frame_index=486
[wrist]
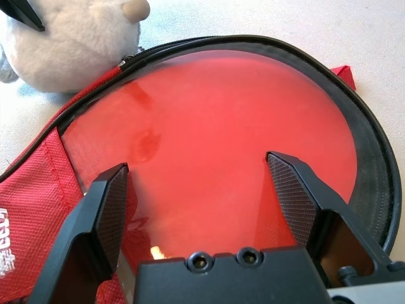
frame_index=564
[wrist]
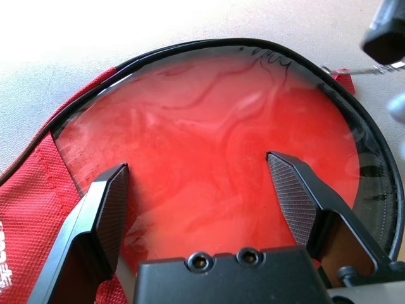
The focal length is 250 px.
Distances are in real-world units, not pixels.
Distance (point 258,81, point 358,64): 80 millimeters
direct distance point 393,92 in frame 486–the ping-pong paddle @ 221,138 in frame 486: 122 millimeters
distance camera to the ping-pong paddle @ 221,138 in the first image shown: 132 millimeters
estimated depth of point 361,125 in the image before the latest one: 134 millimeters
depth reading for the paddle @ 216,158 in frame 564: 137 millimeters
